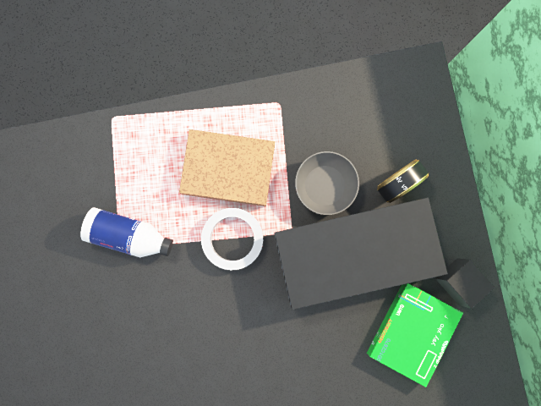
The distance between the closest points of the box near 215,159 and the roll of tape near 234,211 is 1 centimetre.
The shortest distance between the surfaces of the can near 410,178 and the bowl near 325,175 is 3 centimetres.
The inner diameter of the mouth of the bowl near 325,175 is 10 centimetres.
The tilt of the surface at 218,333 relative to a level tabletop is 0 degrees.
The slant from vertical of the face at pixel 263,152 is 90 degrees.
